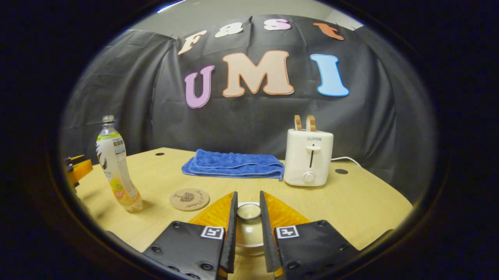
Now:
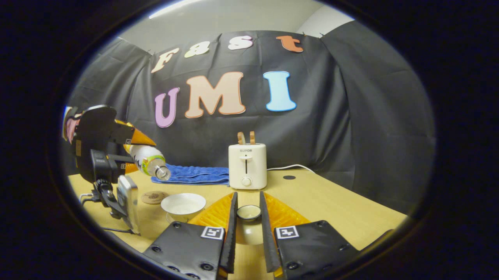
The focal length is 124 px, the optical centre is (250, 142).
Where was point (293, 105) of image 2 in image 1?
[346, 91]
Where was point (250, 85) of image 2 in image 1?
[297, 66]
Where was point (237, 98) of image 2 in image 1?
[285, 78]
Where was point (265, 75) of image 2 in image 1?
[312, 57]
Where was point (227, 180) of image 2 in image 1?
[278, 173]
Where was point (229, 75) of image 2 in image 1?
[272, 53]
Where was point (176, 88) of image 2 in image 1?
[210, 66]
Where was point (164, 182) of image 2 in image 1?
[199, 174]
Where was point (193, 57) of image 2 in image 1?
[226, 36]
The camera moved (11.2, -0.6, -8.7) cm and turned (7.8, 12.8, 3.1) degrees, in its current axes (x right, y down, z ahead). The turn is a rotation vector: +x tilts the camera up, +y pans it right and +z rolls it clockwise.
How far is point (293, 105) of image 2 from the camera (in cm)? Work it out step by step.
Match in image 1: (346, 91)
Lens distortion: too large to triangulate
Depth by eye ≈ 70.5 cm
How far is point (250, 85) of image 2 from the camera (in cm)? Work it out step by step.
Match in image 1: (297, 66)
Lens distortion: too large to triangulate
Depth by eye ≈ 72.2 cm
